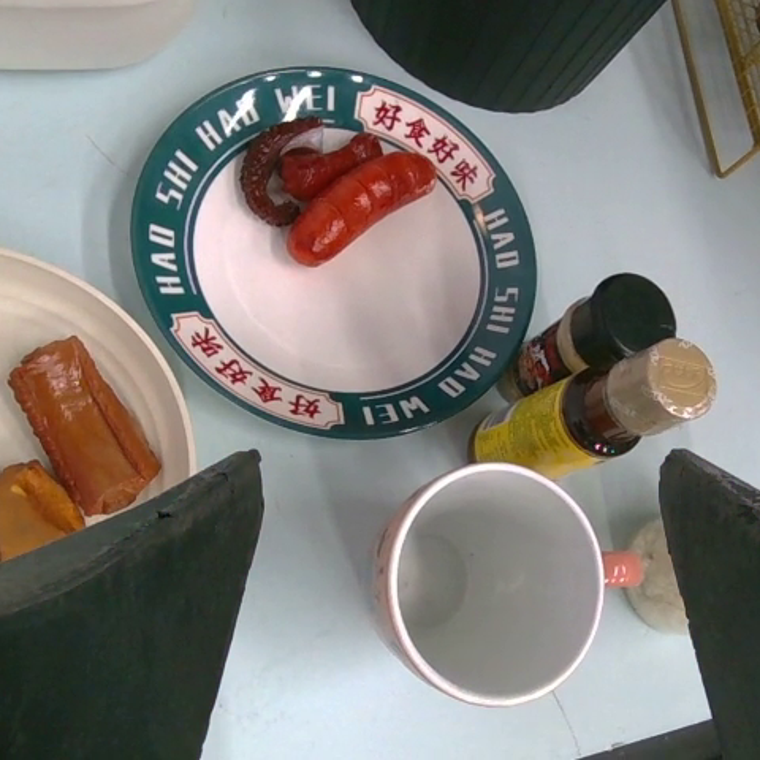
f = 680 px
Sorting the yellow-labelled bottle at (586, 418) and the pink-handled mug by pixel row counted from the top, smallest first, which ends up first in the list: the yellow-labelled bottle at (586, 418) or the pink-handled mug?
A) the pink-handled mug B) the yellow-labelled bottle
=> B)
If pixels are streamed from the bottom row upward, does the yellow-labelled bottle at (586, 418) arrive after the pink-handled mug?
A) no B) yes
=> B)
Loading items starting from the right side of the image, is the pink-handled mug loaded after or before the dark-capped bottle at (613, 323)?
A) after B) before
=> A)
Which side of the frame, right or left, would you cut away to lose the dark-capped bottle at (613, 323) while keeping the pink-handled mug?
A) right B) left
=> A)
